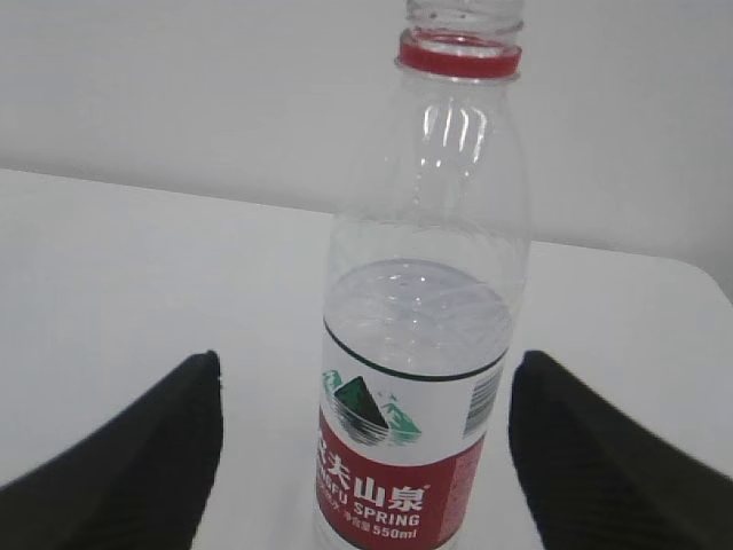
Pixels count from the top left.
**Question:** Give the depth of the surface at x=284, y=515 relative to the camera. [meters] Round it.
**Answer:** 0.26

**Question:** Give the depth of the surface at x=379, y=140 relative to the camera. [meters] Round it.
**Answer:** 0.49

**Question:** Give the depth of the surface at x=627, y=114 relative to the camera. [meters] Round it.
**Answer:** 0.45

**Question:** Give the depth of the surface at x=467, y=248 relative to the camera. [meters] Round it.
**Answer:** 0.16

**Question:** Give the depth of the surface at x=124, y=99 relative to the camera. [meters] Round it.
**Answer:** 0.51

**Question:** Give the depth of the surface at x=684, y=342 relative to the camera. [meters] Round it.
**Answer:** 0.39

